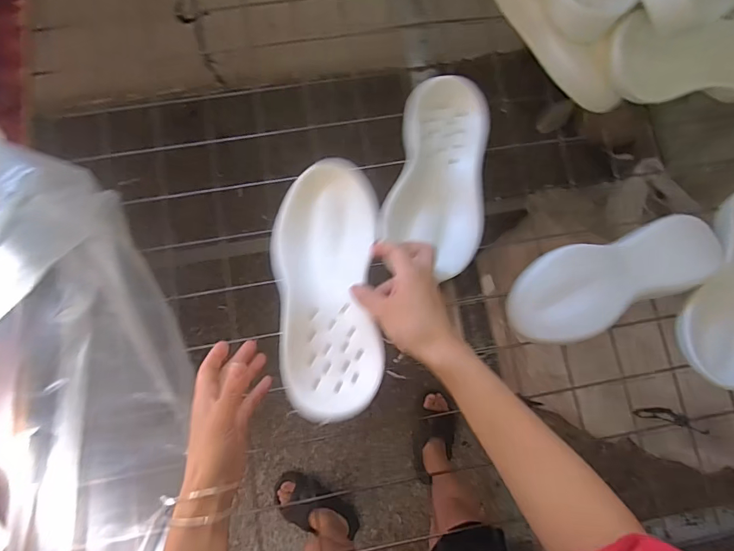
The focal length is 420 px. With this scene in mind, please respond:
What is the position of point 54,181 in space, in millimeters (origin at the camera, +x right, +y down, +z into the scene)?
(-310, -94, 427)

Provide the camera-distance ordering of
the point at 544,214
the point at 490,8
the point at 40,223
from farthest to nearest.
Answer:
the point at 544,214 > the point at 490,8 > the point at 40,223

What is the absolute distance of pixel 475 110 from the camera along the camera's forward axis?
0.516 m

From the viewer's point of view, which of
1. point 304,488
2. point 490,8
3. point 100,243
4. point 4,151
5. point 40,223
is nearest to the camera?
point 40,223

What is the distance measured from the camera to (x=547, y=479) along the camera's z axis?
320mm

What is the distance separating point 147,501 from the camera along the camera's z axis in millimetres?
482

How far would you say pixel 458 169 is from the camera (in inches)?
20.21

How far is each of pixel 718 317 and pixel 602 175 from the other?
1.836 feet

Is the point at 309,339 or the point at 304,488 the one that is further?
the point at 304,488

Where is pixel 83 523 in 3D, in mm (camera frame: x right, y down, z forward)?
(-314, 275, 479)

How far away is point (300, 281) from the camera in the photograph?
45.5 cm

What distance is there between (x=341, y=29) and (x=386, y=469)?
110.4 cm

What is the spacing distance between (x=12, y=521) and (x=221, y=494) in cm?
26.4

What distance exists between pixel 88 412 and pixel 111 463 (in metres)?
0.064

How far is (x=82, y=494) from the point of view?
485mm

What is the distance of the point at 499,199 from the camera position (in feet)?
3.689

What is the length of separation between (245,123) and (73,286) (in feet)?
0.949

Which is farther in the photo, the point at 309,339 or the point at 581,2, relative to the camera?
the point at 581,2

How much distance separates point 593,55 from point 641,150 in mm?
625

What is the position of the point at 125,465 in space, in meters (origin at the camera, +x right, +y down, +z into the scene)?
(-0.276, 0.217, 0.490)

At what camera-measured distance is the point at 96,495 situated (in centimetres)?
48.9

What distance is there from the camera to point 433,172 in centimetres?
51.9
